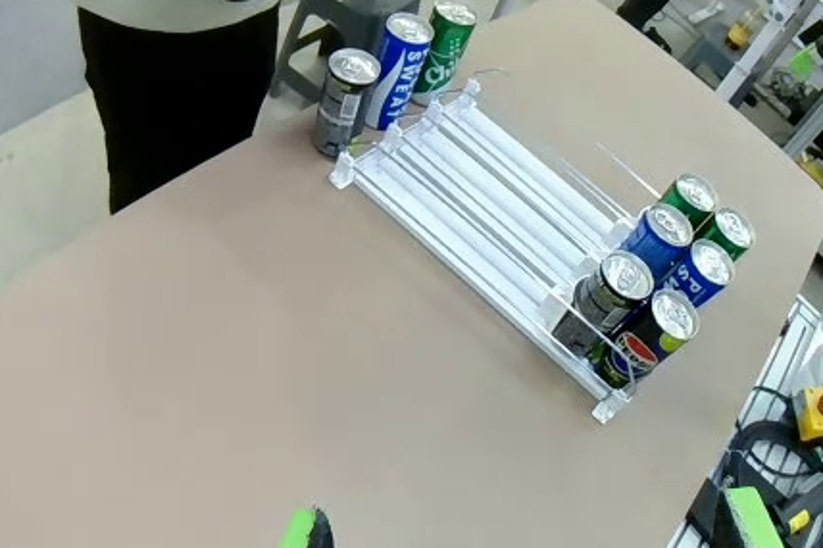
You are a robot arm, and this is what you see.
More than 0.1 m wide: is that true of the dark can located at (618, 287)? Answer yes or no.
no
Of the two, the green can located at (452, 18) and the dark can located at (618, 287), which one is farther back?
the green can
